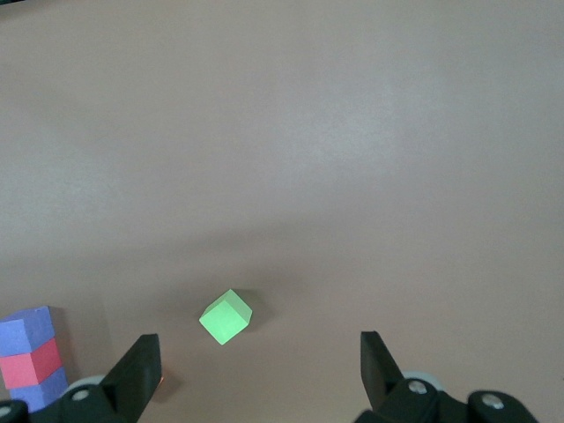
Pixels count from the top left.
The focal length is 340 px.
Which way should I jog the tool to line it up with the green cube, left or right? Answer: Left
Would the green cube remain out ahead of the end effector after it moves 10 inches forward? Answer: Yes
